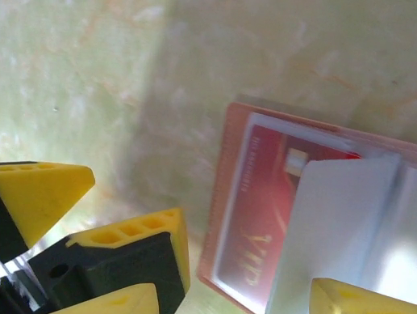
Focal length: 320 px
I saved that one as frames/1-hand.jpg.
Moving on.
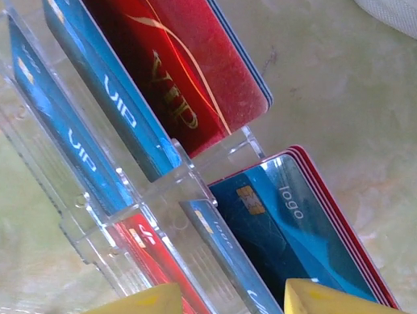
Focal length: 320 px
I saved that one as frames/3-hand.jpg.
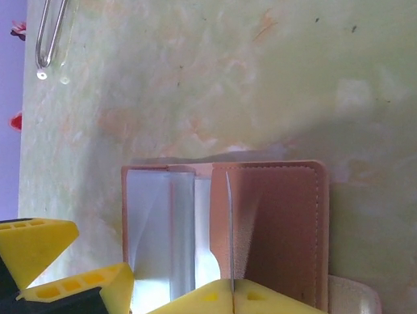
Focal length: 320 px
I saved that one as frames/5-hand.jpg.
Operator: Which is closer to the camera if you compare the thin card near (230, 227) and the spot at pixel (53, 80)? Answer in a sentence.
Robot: For the thin card near (230, 227) versus the spot at pixel (53, 80), closer to the camera is the thin card near (230, 227).
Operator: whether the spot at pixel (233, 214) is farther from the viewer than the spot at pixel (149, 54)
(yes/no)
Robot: No.
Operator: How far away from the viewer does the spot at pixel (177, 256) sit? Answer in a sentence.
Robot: From the lens, the spot at pixel (177, 256) is about 171 millimeters away.
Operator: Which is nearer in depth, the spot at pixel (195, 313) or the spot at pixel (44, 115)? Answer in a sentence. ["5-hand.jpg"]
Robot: Of the two, the spot at pixel (195, 313) and the spot at pixel (44, 115), the one nearest the camera is the spot at pixel (195, 313).
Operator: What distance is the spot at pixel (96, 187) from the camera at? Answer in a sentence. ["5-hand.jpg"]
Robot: The estimated depth of the spot at pixel (96, 187) from the camera is 285 millimeters.
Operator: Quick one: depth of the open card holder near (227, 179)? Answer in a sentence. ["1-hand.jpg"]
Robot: The open card holder near (227, 179) sits 173 millimeters from the camera.
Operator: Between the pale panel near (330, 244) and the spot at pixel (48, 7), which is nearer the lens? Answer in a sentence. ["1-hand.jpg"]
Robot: Of the pale panel near (330, 244) and the spot at pixel (48, 7), the one nearer the lens is the pale panel near (330, 244).
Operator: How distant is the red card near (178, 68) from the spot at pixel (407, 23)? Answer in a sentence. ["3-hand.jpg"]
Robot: The vector from the spot at pixel (407, 23) to the red card near (178, 68) has a length of 167 millimeters.
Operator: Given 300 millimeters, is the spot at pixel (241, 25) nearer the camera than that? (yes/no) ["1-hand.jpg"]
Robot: Yes.
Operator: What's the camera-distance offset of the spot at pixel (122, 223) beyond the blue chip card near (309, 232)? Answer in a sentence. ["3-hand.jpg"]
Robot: Measured from the camera, the spot at pixel (122, 223) sits behind the blue chip card near (309, 232) by 59 millimeters.
